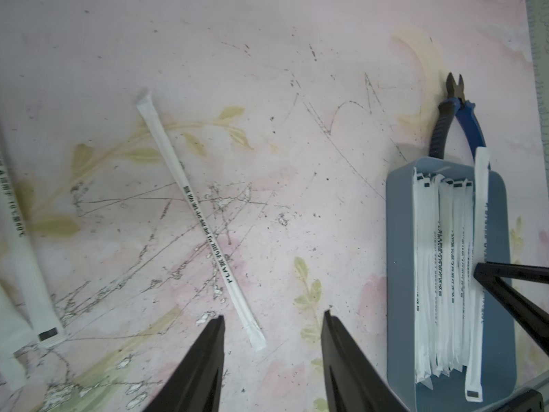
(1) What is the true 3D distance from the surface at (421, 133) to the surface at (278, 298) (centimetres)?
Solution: 28.9 centimeters
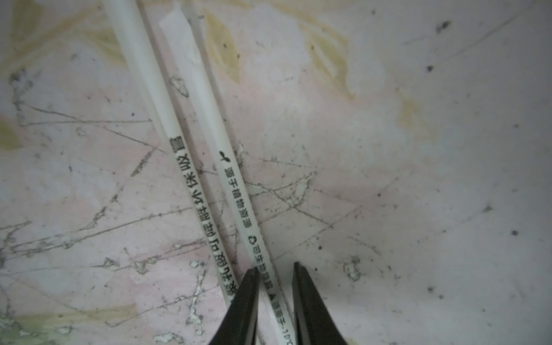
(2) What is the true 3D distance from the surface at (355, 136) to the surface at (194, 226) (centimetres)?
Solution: 8.6 centimeters
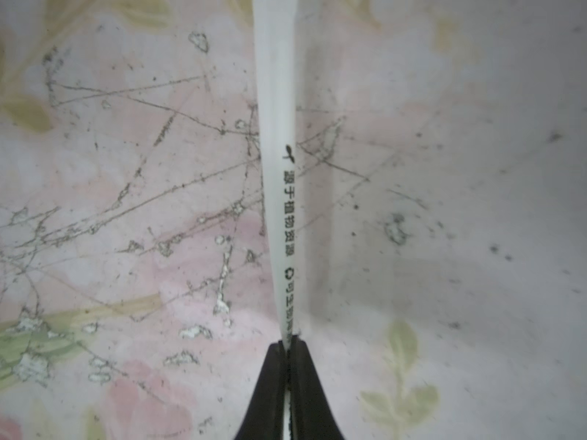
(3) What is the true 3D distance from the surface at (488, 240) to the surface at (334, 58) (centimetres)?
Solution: 9.3 centimeters
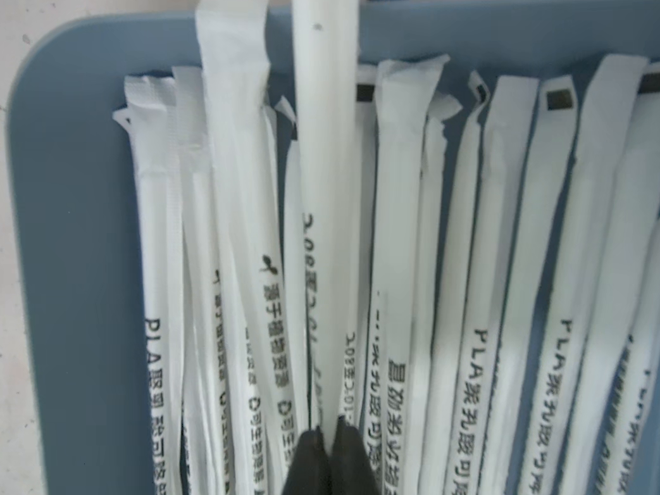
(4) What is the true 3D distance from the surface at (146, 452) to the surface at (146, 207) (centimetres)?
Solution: 8.5 centimeters
